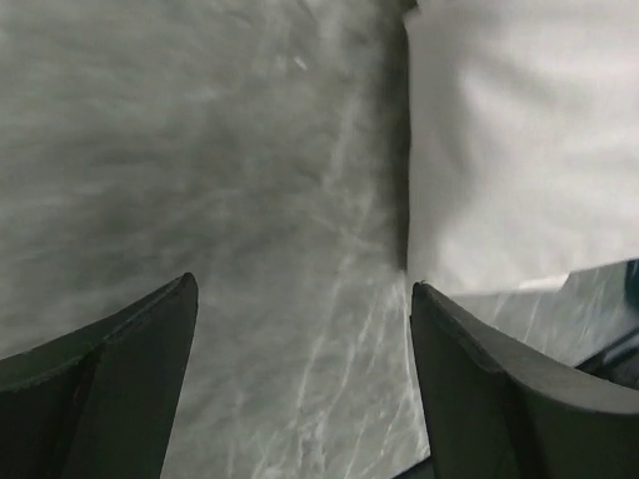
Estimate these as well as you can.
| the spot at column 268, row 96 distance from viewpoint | 212 mm |
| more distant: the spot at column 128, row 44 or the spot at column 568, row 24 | the spot at column 128, row 44 |
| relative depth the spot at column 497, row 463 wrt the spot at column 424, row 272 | -169 mm |
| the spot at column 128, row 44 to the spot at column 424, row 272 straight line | 165 mm |
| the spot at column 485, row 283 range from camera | 235 mm |
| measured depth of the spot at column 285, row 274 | 237 mm |
